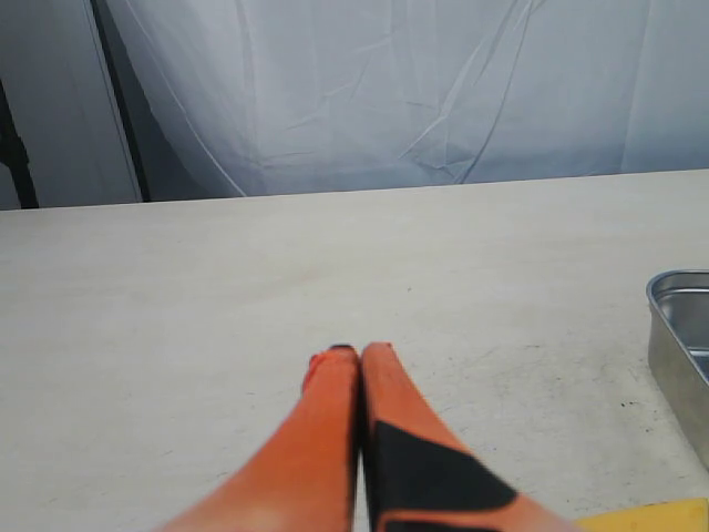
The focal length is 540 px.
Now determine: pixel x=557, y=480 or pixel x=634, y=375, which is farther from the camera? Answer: Pixel x=634, y=375 is the more distant one.
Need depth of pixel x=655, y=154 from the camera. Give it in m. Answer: The depth is 0.764 meters.
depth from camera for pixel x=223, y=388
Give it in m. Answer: 0.400 meters from the camera.
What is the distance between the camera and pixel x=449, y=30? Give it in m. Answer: Depth: 0.677 meters.
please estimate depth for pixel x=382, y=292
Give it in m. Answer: 0.499 meters from the camera.
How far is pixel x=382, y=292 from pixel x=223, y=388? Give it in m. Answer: Somewhere around 0.168 meters.
